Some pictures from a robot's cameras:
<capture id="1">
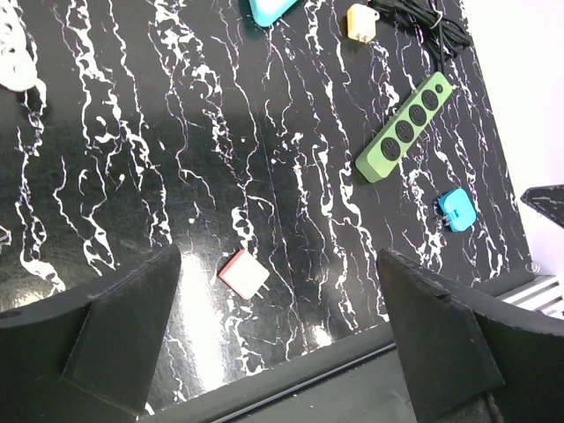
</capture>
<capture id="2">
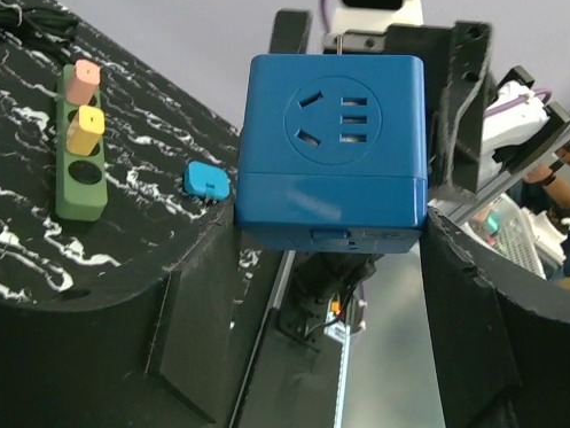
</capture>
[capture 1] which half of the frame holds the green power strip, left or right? right
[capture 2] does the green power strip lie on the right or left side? left
